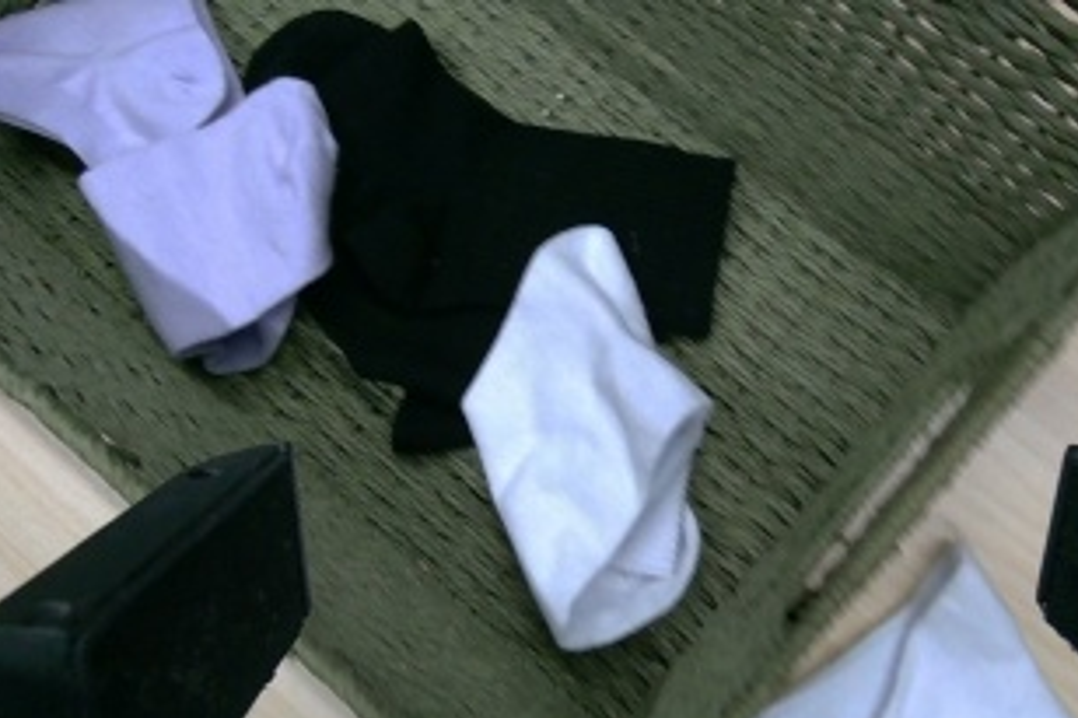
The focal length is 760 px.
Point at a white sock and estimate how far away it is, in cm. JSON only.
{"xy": [586, 415], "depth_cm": 26.8}
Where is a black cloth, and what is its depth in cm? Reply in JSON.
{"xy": [463, 183], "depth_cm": 30.0}
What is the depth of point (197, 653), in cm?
6.8
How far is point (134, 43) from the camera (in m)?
0.30
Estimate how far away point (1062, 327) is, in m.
0.18
